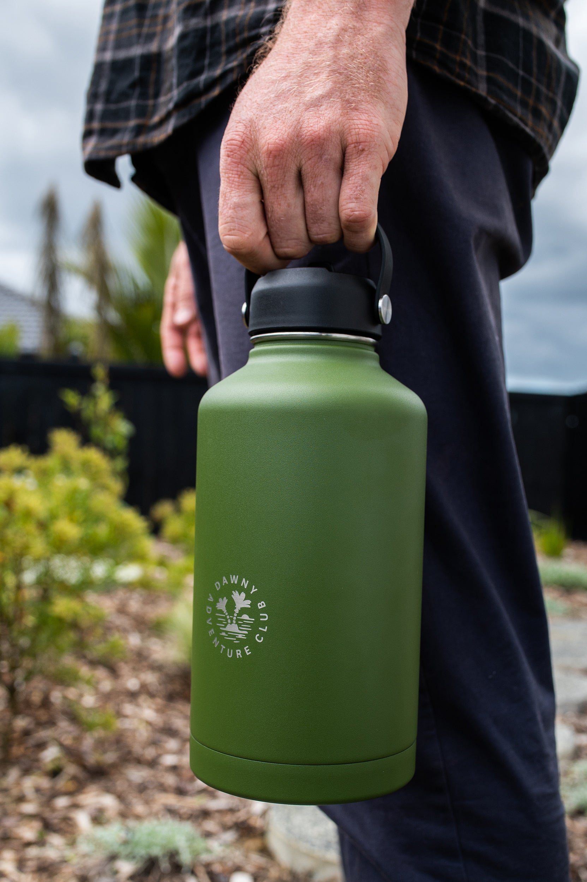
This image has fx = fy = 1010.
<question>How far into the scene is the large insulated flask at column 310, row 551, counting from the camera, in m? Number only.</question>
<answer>0.509</answer>
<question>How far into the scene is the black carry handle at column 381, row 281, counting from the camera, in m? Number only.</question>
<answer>0.549</answer>
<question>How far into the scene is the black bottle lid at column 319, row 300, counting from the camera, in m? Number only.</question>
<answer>0.537</answer>
